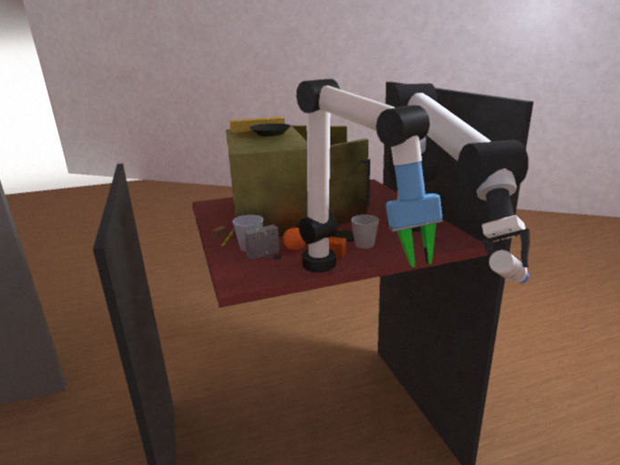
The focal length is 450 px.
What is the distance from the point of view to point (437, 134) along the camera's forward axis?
1.139 m

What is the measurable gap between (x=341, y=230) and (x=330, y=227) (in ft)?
0.934

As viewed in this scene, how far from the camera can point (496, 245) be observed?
51.14 inches

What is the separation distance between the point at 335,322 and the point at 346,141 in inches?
49.66

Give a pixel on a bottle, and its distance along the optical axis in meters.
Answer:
(508, 267), 0.855 meters

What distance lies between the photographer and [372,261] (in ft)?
3.924

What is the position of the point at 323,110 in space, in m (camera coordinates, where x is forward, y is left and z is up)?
(0.986, -0.031, 0.267)

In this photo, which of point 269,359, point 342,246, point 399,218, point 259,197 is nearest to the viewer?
point 399,218

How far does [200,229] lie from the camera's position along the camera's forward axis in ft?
4.778

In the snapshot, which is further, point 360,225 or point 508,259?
point 360,225

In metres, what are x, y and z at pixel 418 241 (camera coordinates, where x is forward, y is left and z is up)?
(1.304, -0.317, -0.028)

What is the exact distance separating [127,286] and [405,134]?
813 millimetres

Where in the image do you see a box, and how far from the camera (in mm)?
[261, 241], 1232 mm

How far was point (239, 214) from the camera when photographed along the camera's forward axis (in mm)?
1329

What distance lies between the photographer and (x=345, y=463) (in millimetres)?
1698

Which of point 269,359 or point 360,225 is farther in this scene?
point 269,359

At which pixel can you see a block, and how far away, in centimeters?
[338, 246], 120.7 centimeters

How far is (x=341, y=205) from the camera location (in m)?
1.416

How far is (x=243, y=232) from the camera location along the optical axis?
1.251 metres

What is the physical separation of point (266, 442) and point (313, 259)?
1.046 metres
